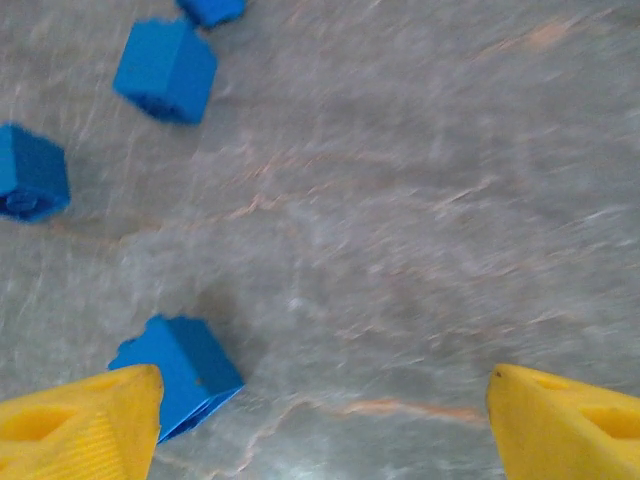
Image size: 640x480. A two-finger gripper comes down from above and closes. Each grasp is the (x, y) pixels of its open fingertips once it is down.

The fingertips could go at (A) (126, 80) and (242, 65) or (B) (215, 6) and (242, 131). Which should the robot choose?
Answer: A

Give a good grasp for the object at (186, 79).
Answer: [[155, 136], [209, 33]]

